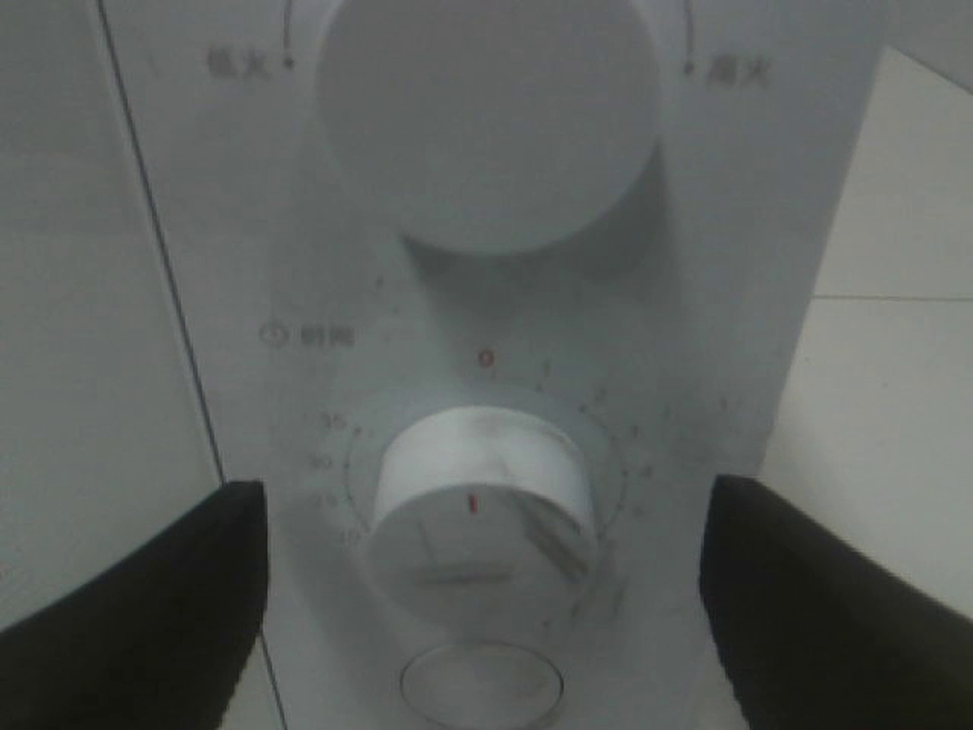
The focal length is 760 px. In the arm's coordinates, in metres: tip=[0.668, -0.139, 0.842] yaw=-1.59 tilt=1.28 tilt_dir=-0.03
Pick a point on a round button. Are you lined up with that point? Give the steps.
Round button: at (479, 689)
Going straight down, the gripper lands at: (487, 532)
Gap right in the picture ≈ 0.002 m
Gap up in the picture ≈ 0.009 m, ignoring height (the point only appears below the landing spot because of the viewpoint)
Picture right, in the arm's axes = (cos(yaw), sin(yaw)) = (cos(-1.59), sin(-1.59)) = (-0.019, -1.000)
Picture up, in the arm's axes = (-sin(yaw), cos(yaw)) = (1.000, -0.019)
Move = gap right · picture right + gap up · picture up = 0.002 · (-0.019, -1.000) + 0.009 · (1.000, -0.019) = (0.009, -0.002) m
Target = tip + move = (0.668, -0.139) + (0.009, -0.002) = (0.677, -0.141) m
Length of the move = √(0.009² + (-0.002)²) = 0.009 m
Lined up (within 0.02 m)? 0.009 < 0.02, so yes
